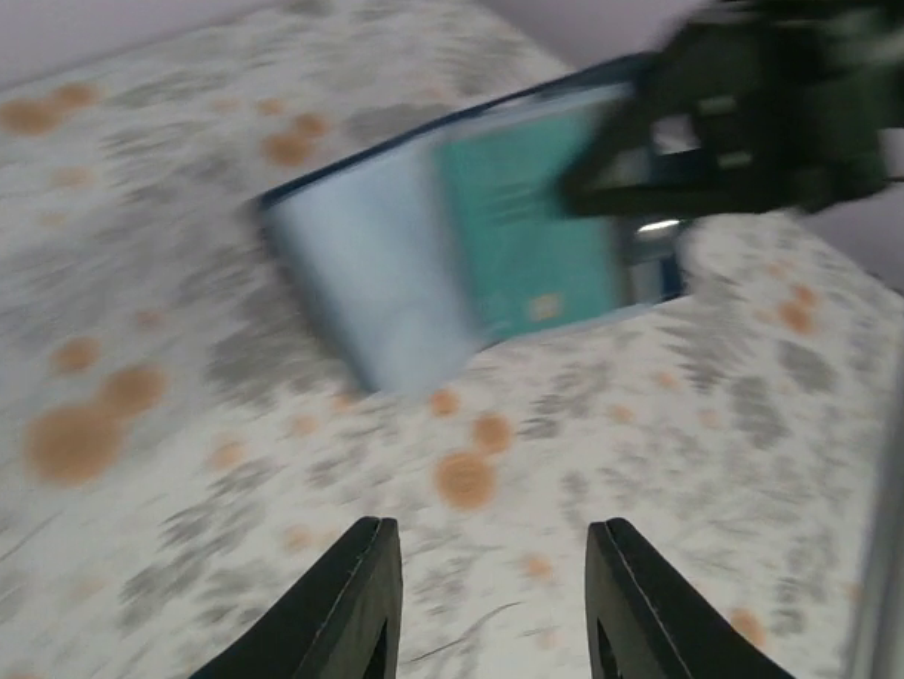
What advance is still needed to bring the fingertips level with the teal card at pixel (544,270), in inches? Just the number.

6.8

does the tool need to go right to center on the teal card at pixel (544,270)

Yes.

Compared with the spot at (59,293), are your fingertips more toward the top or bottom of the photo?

Bottom.

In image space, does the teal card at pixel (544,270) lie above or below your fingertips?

Above.

